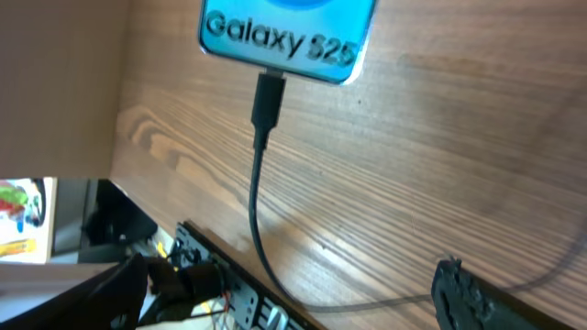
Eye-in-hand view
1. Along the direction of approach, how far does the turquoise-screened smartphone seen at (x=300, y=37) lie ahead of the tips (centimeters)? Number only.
6.0
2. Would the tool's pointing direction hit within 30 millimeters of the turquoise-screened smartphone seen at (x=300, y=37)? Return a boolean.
false
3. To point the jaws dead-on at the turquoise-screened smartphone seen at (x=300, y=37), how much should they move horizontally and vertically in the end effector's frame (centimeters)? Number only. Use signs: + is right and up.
0.4, 6.8
